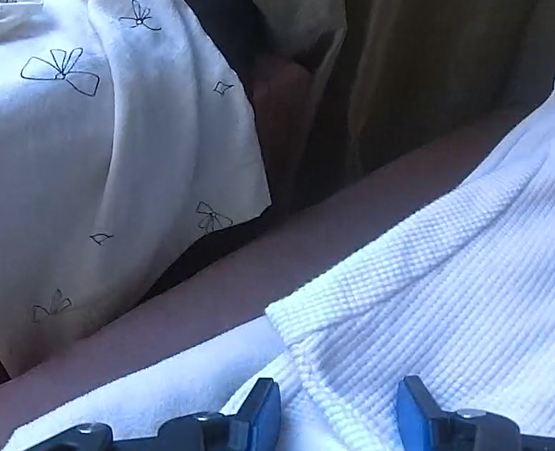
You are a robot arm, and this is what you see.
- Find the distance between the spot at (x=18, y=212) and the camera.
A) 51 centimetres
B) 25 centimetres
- B
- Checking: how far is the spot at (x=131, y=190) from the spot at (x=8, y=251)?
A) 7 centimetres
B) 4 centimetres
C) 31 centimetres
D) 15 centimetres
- A
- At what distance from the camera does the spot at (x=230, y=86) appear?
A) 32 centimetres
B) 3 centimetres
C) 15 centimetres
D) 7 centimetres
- A
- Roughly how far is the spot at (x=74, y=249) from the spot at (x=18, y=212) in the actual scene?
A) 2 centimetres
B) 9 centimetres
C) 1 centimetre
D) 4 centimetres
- D
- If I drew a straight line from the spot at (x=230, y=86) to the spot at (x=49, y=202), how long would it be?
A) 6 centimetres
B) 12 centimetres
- B
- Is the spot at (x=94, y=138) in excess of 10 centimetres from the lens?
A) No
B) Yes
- B
